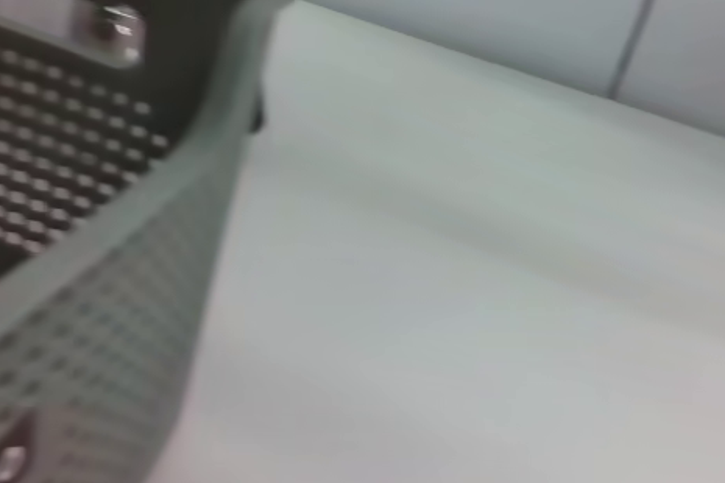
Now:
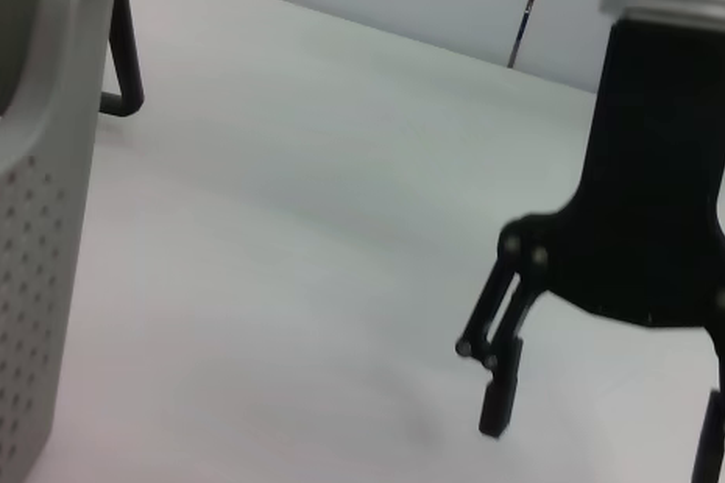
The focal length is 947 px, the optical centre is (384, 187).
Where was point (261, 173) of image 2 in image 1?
[368, 198]
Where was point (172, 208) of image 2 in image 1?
[287, 225]
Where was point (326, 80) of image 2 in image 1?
[432, 112]
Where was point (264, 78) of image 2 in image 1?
[373, 108]
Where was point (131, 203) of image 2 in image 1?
[251, 218]
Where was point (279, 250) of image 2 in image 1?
[384, 271]
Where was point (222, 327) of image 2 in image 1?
[330, 340]
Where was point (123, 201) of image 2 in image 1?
[244, 216]
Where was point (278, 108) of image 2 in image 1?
[386, 137]
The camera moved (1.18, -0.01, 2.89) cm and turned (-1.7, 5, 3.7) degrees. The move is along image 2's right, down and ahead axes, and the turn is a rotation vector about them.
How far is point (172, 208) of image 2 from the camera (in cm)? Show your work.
In image 1: (287, 225)
Lens distortion: small
Without the rotation = (287, 225) rotated by (1.7, -5, -3.7) degrees = (204, 206)
Parallax in x = 204 - 172 = 32 px
Pixels from centre = 204 - 384 = -180 px
Depth = (focal length * move right - pixels from centre * move ahead) / parallax = (947 * 1.18 - (-180) * 2.89) / 32 = (1117.46 - (-520.2)) / 32 = 1637.66 / 32 = 51.2 cm
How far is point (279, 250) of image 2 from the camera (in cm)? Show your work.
In image 1: (384, 271)
Lens distortion: small
Without the rotation = (384, 271) rotated by (1.7, -5, -3.7) degrees = (306, 245)
Parallax in x = 306 - 279 = 27 px
Pixels from centre = 306 - 384 = -78 px
Depth = (focal length * move right - pixels from centre * move ahead) / parallax = (947 * 1.18 - (-78) * 2.89) / 27 = (1117.46 - (-225.42)) / 27 = 1342.88 / 27 = 49.7 cm
